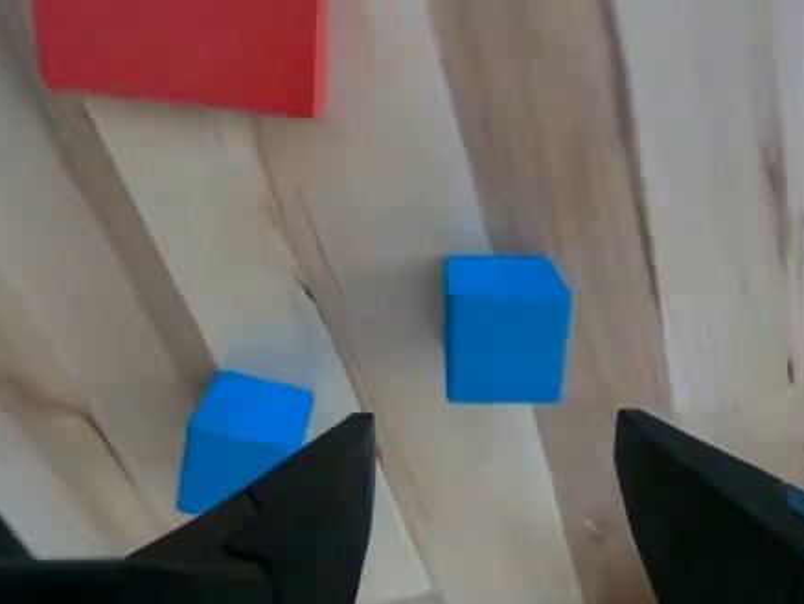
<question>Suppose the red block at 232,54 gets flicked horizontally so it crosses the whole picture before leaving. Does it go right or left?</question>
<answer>Right.</answer>
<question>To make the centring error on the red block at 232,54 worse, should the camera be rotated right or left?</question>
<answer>Right.</answer>
